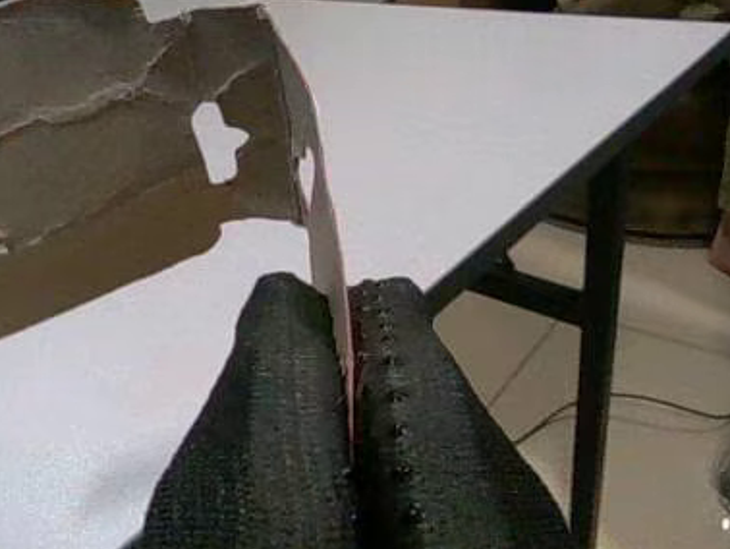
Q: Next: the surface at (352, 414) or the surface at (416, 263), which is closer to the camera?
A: surface at (352, 414)
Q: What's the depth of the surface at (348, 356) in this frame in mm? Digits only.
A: 81
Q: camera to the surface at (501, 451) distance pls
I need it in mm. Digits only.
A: 69
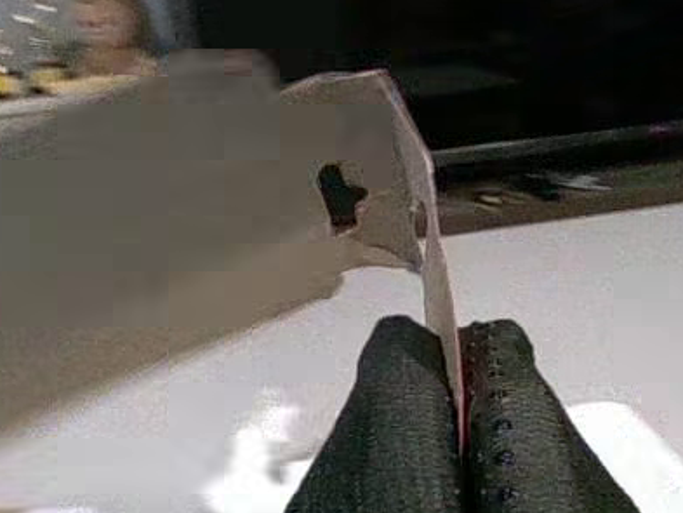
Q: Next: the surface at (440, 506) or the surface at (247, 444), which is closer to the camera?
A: surface at (440, 506)
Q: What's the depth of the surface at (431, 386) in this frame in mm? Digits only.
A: 75
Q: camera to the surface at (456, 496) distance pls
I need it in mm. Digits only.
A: 63
